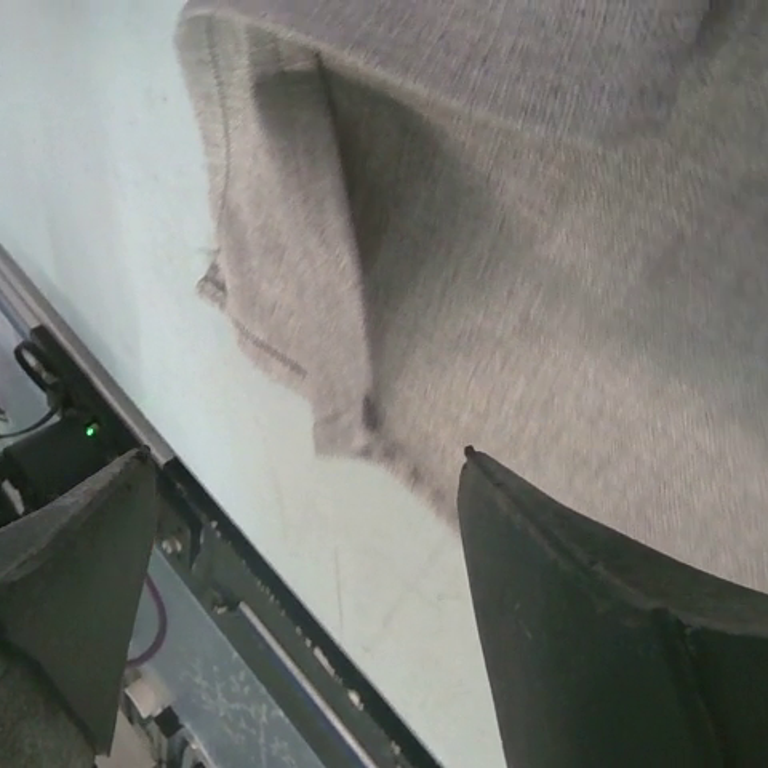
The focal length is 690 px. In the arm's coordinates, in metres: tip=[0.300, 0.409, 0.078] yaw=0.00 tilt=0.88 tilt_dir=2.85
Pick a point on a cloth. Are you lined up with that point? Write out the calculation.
Cloth: pixel (602, 216)
Spot straight below the gripper: (485, 352)
Offset right in the picture: about 0.021 m
Offset up in the picture: about 0.045 m
Picture right, in the arm's axes = (cos(yaw), sin(yaw)) = (cos(0.00), sin(0.00)) = (1.000, 0.000)
Picture up, in the arm's axes = (-sin(yaw), cos(yaw)) = (0.000, 1.000)
Move = offset right * picture right + offset up * picture up = 0.021 * (1.000, 0.000) + 0.045 * (0.000, 1.000) = (0.021, 0.045) m
Goal = tip + move = (0.300, 0.409) + (0.021, 0.045) = (0.321, 0.454) m
Length of the move = sqrt(0.021^2 + 0.045^2) = 0.050 m
Lined up (within 0.02 m)? 0.050 >= 0.02, so no
